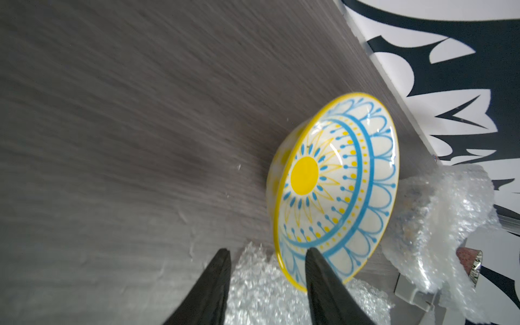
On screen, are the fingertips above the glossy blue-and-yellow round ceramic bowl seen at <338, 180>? No.
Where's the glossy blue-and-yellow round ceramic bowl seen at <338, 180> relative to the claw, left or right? Confirmed: right.
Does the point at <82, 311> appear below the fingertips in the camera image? Yes.
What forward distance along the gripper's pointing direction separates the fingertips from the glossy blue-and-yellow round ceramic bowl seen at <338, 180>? Something like 72 millimeters.
